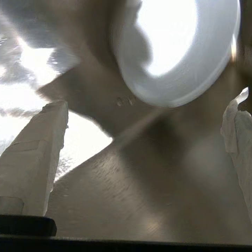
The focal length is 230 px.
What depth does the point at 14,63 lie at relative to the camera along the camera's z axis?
0.190 m

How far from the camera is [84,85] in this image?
0.231 meters

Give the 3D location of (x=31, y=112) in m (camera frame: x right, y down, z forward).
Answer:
(-0.093, -0.013, 0.220)

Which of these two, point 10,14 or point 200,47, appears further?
point 200,47

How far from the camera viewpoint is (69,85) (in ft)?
0.734

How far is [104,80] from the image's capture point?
238mm

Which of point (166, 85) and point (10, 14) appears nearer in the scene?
point (10, 14)

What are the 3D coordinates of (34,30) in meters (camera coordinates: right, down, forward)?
(-0.075, -0.078, 0.184)

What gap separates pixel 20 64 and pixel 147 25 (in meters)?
0.125

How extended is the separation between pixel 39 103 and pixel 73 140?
65mm

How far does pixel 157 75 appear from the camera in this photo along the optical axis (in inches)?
9.90

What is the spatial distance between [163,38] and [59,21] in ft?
0.347

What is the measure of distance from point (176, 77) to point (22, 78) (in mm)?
159

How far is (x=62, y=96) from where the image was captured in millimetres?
226

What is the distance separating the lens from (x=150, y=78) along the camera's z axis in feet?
0.820

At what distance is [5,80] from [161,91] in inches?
6.11

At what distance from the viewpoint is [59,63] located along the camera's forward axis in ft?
0.681

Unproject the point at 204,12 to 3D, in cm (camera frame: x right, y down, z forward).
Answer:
(8.1, -11.7, 23.1)

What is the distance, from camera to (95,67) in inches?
8.89
